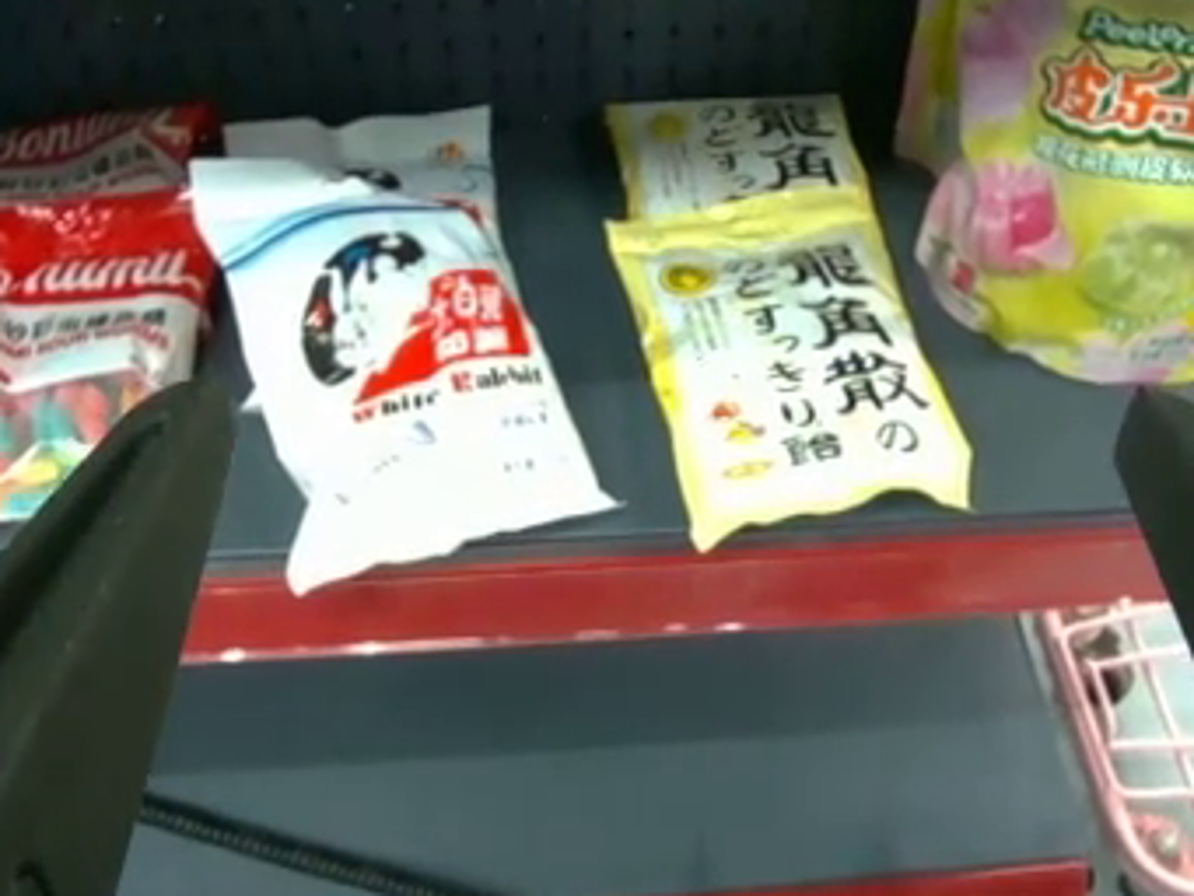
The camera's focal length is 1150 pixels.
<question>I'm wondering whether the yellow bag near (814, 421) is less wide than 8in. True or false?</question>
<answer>true</answer>
